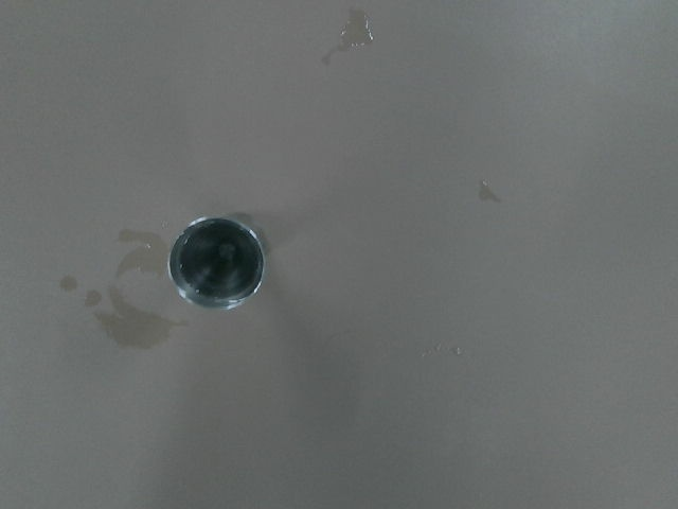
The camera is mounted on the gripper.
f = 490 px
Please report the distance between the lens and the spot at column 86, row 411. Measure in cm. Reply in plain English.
It's 35.8 centimetres away.
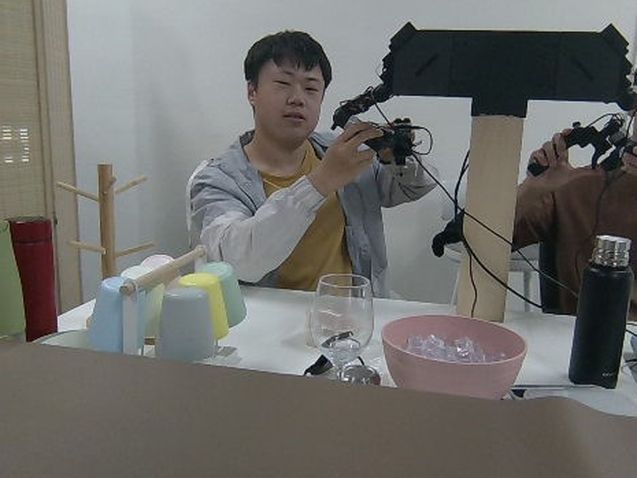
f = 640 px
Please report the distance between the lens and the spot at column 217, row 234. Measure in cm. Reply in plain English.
It's 135.0 centimetres away.
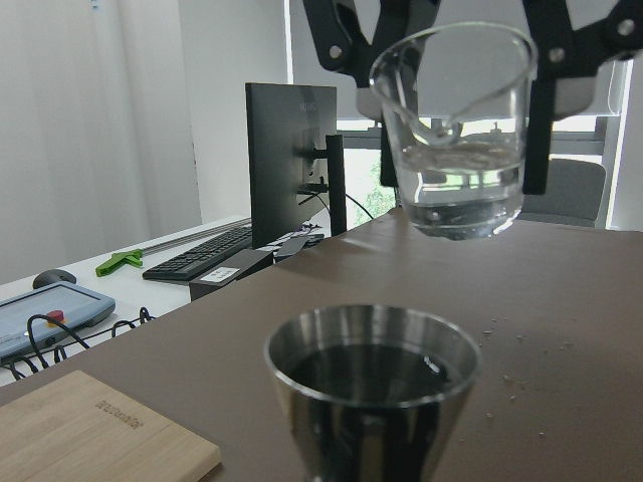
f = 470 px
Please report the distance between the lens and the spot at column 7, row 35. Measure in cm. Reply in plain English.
It's 218.2 centimetres away.
